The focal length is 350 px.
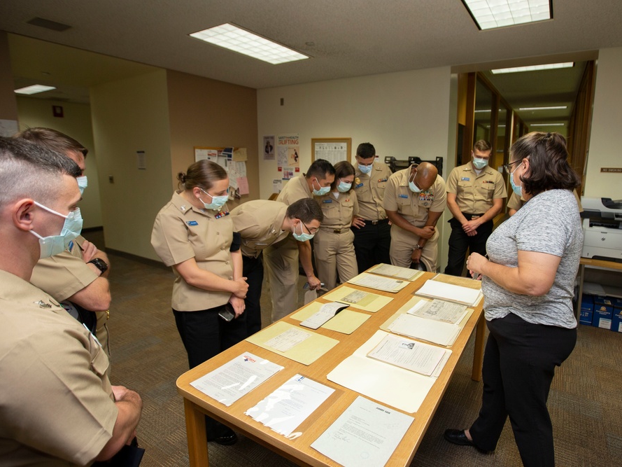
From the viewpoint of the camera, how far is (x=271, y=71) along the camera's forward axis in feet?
14.2

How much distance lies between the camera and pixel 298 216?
2.09m

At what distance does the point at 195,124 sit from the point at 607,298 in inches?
194

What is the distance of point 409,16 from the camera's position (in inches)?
102

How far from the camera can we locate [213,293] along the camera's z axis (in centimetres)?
177

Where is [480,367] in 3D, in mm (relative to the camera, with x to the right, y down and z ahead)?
(1148, 910, 2353)

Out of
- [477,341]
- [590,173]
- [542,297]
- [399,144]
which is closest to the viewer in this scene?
[542,297]

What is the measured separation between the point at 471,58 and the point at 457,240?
75.0 inches

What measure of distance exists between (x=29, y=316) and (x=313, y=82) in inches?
189

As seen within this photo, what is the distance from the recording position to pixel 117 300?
3928 millimetres

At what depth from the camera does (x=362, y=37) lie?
3.06 m

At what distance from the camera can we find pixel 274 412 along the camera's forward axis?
1.07m

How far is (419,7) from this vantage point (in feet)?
8.01

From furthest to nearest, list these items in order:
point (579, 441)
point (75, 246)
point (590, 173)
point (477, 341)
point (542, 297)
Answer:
1. point (590, 173)
2. point (477, 341)
3. point (579, 441)
4. point (75, 246)
5. point (542, 297)

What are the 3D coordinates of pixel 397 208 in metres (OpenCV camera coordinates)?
(0.78, -0.23, 3.16)

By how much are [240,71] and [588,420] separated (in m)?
4.59

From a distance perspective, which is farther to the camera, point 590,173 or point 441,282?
point 590,173

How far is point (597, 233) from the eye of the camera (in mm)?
3006

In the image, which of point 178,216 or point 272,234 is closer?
point 178,216

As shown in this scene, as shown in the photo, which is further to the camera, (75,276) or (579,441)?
(579,441)

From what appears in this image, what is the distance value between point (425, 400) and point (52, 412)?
96 centimetres

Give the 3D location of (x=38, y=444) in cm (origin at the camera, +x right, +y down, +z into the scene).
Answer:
(-46, 36, 61)

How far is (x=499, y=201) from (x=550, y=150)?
7.66 feet
